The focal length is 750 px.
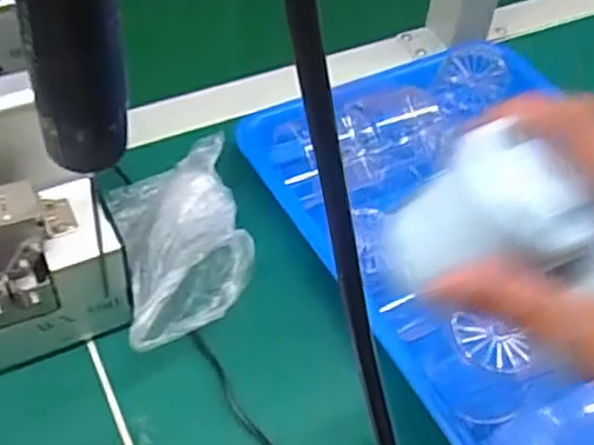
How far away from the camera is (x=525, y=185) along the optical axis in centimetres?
26.8

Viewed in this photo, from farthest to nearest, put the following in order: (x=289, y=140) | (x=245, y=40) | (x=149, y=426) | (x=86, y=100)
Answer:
1. (x=245, y=40)
2. (x=289, y=140)
3. (x=149, y=426)
4. (x=86, y=100)

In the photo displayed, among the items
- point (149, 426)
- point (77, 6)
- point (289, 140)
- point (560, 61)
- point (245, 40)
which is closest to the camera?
point (77, 6)

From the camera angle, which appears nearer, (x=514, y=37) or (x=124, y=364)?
(x=124, y=364)

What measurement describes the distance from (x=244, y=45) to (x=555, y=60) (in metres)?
0.410

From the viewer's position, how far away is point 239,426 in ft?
1.358

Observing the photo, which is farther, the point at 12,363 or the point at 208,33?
the point at 208,33

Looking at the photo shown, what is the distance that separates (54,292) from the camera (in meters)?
0.396

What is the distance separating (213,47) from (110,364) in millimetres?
681

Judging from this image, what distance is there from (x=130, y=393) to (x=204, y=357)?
47mm

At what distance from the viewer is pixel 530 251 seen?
0.263 meters

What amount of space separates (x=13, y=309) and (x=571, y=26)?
0.664m

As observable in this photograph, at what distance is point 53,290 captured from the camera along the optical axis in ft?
1.295

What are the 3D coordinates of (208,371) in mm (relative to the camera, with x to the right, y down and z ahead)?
(-52, 87, 434)

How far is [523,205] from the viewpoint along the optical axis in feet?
0.869

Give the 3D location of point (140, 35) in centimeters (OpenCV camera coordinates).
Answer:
(-21.8, -26.1, 104.1)

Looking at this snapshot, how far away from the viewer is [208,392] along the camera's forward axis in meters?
0.427

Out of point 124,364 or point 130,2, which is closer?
point 124,364

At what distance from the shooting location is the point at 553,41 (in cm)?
82.7

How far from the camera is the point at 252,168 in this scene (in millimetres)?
515

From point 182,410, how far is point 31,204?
0.141 metres

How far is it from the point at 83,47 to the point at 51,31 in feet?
0.040

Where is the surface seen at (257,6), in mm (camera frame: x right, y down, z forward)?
(-53, -288, 995)
